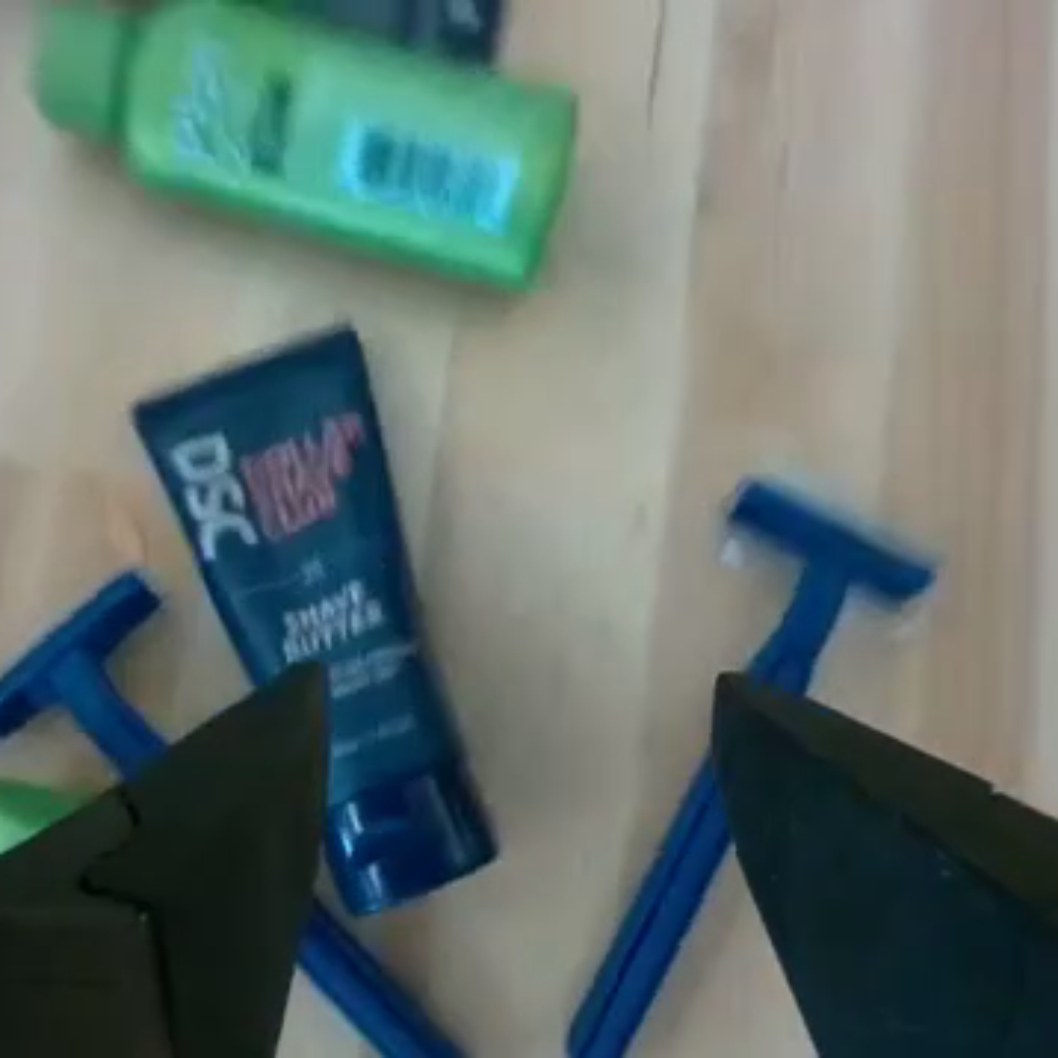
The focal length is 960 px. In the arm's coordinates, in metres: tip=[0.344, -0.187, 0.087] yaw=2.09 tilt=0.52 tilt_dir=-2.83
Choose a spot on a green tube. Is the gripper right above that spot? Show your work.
Green tube: at (311, 143)
Where the gripper would land: (450, 701)
Gap right in the image ≈ -0.027 m
Gap up in the image ≈ 0.096 m
Image right, in the arm's axes = (cos(yaw), sin(yaw)) = (cos(2.09), sin(2.09)) = (-0.496, 0.868)
Image up, in the arm's axes = (-sin(yaw), cos(yaw)) = (-0.868, -0.496)
Move = gap right · image right + gap up · image up = -0.027 · (-0.496, 0.868) + 0.096 · (-0.868, -0.496) = (-0.070, -0.071) m
New position = tip + move = (0.344, -0.187) + (-0.070, -0.071) = (0.274, -0.258) m
Length of the move = √((-0.070)² + (-0.071)²) = 0.100 m
Lined up (within 0.02 m)? 0.100 ≥ 0.02, so no
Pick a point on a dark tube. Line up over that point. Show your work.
Dark tube: at (317, 636)
Where the gripper would land: (450, 701)
Gap right in the image ≈ -0.024 m
Gap up in the image ≈ 0.012 m
Image right, in the arm's axes = (cos(yaw), sin(yaw)) = (cos(2.09), sin(2.09)) = (-0.496, 0.868)
Image up, in the arm's axes = (-sin(yaw), cos(yaw)) = (-0.868, -0.496)
Move = gap right · image right + gap up · image up = -0.024 · (-0.496, 0.868) + 0.012 · (-0.868, -0.496) = (0.001, -0.027) m
New position = tip + move = (0.344, -0.187) + (0.001, -0.027) = (0.345, -0.214) m
Length of the move = √(0.001² + (-0.027)²) = 0.027 m
Lined up before moving (within 0.02 m)? 0.027 ≥ 0.02, so no
